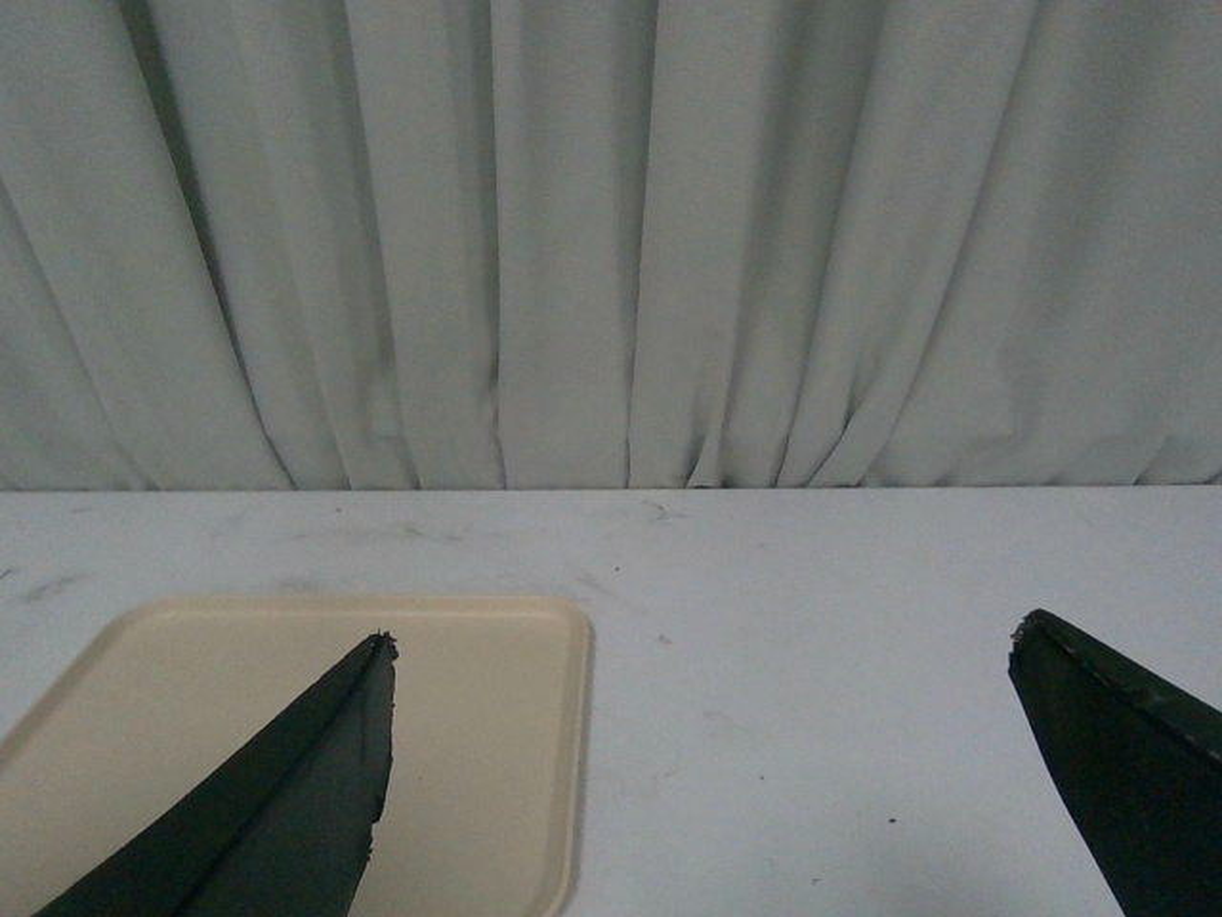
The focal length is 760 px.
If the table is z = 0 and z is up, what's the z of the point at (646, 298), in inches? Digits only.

6.9

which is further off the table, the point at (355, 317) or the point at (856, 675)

point at (355, 317)

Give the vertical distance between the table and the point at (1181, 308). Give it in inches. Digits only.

6.4

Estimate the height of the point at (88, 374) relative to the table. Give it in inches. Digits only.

4.7

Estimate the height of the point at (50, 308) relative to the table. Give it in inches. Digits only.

6.8

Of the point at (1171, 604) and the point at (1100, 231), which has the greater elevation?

point at (1100, 231)

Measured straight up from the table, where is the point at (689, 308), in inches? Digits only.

6.6

